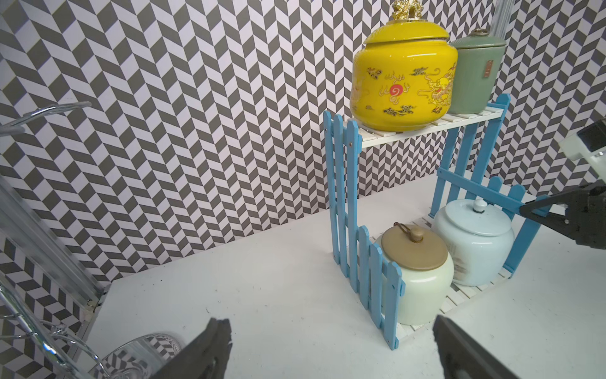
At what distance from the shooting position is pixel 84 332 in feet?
1.349

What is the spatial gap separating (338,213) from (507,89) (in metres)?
0.750

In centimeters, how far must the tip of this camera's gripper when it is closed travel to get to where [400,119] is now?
23.1

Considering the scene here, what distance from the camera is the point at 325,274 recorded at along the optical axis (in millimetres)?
449

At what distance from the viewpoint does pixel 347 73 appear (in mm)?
535

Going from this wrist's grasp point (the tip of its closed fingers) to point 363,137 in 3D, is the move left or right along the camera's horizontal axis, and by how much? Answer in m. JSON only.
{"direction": "right", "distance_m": 0.057}

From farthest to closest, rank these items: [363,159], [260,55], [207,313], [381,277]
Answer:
[363,159], [260,55], [207,313], [381,277]

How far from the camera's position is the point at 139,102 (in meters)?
0.397

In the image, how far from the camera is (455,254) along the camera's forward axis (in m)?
0.357

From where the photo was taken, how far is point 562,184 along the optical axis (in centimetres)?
61.9

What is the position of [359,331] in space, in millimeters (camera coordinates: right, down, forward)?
(65, 201, 352)

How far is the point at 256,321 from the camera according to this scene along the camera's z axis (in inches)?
14.94

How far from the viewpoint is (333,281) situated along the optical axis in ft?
1.429

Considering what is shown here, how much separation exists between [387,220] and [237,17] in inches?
21.49

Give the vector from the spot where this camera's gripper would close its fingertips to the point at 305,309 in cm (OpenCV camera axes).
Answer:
(-2.6, 13.5, 29.5)

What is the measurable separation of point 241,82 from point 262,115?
0.240 feet

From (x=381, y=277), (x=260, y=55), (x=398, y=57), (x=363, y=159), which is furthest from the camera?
(x=363, y=159)

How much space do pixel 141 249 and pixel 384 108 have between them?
0.607 meters

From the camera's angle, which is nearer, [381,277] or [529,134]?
[381,277]

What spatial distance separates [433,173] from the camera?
2.732 ft

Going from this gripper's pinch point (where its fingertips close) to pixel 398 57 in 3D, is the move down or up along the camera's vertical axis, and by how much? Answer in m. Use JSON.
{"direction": "up", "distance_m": 0.195}

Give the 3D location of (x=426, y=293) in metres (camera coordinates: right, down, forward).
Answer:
(0.154, 0.124, 0.306)

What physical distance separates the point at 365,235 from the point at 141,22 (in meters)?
0.490

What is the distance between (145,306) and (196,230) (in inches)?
6.86

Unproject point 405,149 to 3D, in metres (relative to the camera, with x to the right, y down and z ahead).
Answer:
(0.291, -0.167, 0.719)

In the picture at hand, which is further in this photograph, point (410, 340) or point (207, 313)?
point (207, 313)
